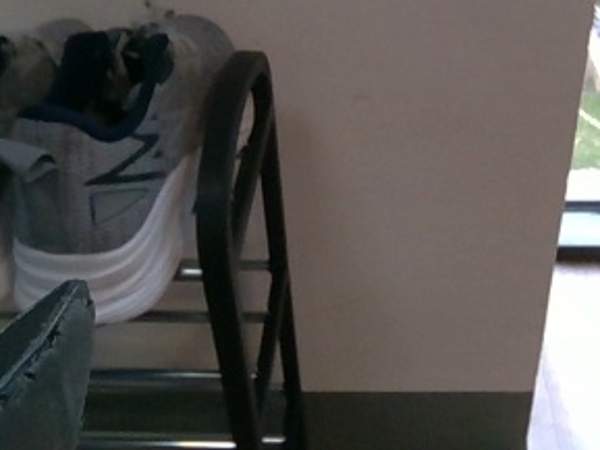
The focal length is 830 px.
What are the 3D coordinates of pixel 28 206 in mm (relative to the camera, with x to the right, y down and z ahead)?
(-144, -11, 456)

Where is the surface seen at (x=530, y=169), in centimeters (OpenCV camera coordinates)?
(18.9, -4.6, 66.7)

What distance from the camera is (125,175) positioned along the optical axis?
44.6 centimetres

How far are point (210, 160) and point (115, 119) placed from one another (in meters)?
0.08

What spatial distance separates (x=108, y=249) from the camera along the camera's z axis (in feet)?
1.51

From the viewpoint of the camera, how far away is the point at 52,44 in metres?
0.55

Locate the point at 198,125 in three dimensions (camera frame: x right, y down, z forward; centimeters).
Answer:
(-5.8, -5.8, 47.7)

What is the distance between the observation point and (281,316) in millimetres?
746

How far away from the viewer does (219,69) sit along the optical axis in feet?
1.73

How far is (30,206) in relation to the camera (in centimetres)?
45.4

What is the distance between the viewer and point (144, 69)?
0.47m

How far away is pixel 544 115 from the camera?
633mm

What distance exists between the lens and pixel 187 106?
1.529 feet
